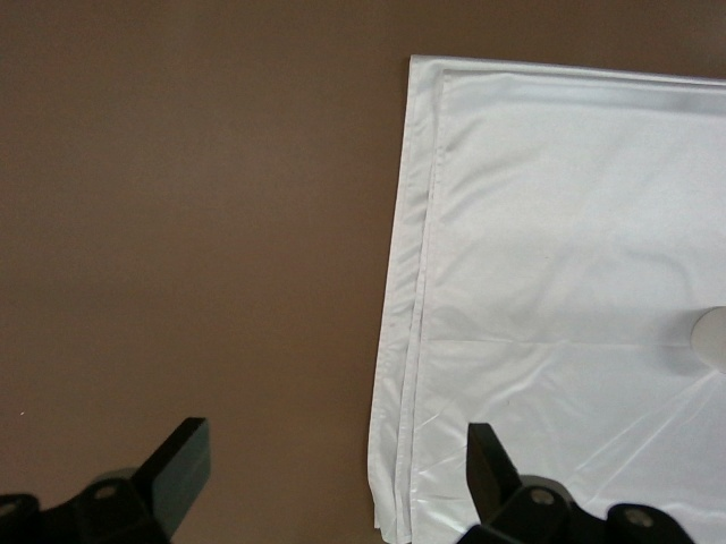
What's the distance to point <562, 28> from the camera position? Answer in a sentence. It's 21.4 inches away.
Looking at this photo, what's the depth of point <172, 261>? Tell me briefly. Close to 23.8 inches.
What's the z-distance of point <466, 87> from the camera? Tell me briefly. Approximately 21.8 inches.
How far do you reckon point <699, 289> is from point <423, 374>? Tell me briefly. Roughly 15.6 inches.
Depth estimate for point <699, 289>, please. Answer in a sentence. Point <699, 289> sits about 23.5 inches away.
